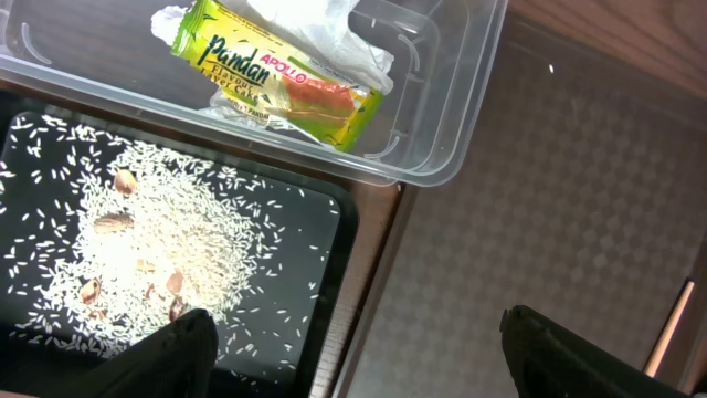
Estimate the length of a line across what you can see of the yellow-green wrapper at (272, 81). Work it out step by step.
Physical size ≈ 13.3 cm
Endpoints: (178, 29), (361, 130)
Apparent size = √((361 − 178)² + (130 − 29)²) = 209 px
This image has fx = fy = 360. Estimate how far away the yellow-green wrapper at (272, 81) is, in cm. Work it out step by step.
Depth = focal length × physical size / apparent size = 360 × 13.3 / 209 = 22.9 cm
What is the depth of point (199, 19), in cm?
21.7
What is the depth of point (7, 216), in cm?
26.0
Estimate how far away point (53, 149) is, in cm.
26.2
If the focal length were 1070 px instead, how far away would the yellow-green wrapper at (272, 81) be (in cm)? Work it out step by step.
Depth = focal length × physical size / apparent size = 1070 × 13.3 / 209 = 68.1 cm
